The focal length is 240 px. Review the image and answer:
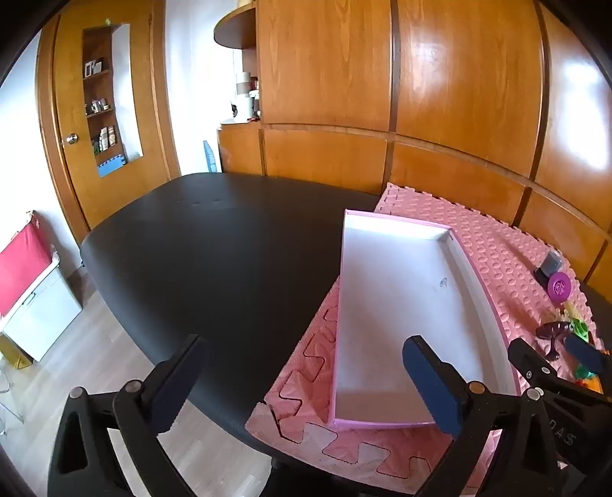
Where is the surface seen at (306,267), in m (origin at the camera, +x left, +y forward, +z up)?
(-0.003, 0.330, 0.000)

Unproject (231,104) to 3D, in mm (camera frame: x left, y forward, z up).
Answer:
(266, 686, 595)

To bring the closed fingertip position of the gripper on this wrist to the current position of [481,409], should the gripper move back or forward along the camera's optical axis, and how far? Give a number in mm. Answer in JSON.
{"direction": "back", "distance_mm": 82}

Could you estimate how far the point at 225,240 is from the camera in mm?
405

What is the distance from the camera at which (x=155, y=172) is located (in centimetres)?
144.6

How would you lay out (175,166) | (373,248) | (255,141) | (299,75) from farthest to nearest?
(175,166) → (255,141) → (299,75) → (373,248)

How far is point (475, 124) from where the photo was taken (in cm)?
34.9

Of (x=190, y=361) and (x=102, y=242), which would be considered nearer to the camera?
(x=190, y=361)

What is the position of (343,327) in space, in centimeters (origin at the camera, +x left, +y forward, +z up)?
(-3.9, 22.7, -6.0)

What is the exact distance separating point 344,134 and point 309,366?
54.7 cm

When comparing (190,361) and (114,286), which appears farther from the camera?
(114,286)

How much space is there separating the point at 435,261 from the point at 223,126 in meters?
0.835

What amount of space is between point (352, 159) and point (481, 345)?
0.522 metres

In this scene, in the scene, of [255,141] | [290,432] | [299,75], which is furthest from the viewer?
[255,141]

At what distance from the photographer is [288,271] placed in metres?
0.326

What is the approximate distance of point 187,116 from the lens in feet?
4.181

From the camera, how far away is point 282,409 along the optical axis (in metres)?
0.167

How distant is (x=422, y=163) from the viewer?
478 millimetres

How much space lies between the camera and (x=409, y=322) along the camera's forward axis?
230mm

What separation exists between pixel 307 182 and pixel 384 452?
624 millimetres

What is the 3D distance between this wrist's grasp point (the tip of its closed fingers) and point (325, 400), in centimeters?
8.9

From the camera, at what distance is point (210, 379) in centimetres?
20.1

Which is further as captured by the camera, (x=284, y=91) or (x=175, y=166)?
(x=175, y=166)

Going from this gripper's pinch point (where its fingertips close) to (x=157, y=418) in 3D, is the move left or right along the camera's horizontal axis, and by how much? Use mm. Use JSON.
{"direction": "left", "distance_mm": 49}

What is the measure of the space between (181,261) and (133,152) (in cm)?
159.7

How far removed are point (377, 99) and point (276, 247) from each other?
1.406 feet

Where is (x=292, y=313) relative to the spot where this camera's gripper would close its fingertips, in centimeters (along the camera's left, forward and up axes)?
(1.3, 13.3, -1.8)
